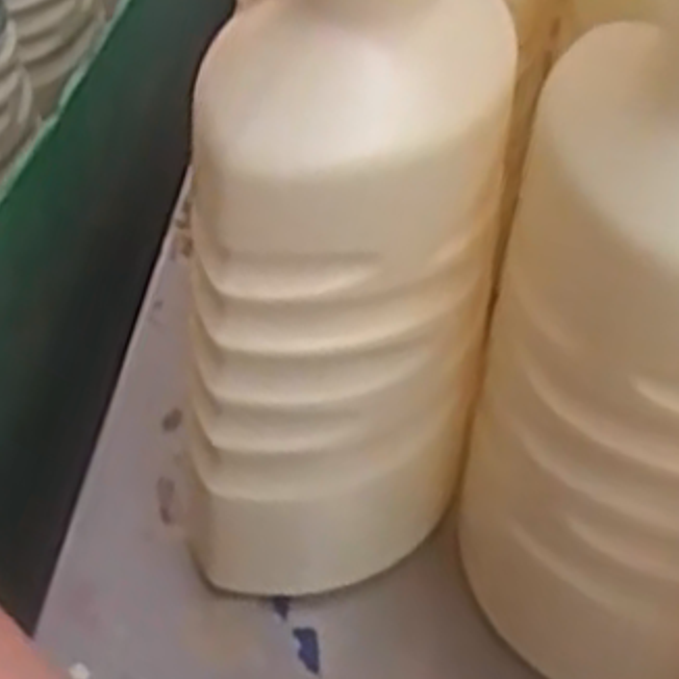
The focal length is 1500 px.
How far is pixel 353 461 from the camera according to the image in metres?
0.410

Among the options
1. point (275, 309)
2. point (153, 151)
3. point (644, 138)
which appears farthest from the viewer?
point (153, 151)

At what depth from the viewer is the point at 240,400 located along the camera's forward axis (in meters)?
0.389

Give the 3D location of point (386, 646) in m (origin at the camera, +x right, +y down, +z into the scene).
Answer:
(0.013, 0.091, 0.451)

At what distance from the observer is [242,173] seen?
1.122ft

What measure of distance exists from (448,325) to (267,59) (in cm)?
9.9

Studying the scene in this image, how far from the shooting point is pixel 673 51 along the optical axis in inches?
12.70

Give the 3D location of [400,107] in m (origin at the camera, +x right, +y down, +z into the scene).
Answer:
(0.014, -0.052, 0.338)

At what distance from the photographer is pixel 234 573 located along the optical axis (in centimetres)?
44.7

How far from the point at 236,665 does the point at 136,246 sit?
0.199 m

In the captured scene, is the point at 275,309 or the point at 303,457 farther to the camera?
the point at 303,457

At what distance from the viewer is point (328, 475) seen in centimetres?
41.3

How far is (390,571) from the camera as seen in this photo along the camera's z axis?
46.1cm

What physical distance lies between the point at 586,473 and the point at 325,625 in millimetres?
110

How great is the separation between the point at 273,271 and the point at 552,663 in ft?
0.505

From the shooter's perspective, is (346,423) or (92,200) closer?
(346,423)

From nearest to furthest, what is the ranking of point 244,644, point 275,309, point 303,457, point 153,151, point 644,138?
point 644,138 → point 275,309 → point 303,457 → point 244,644 → point 153,151

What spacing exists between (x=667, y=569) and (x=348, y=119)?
140mm

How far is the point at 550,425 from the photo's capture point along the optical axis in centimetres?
37.9

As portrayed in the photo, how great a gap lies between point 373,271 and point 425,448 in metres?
0.089

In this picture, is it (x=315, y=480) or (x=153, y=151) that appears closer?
(x=315, y=480)

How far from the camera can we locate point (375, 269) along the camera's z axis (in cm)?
36.1

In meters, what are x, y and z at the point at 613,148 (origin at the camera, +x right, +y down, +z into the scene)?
(0.060, -0.042, 0.333)
